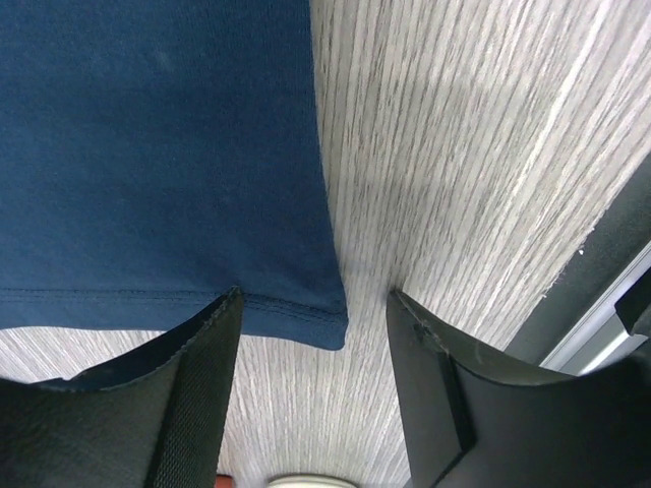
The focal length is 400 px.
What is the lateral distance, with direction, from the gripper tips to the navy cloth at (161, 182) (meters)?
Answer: 0.045 left
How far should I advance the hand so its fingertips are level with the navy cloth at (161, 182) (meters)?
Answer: 0.008
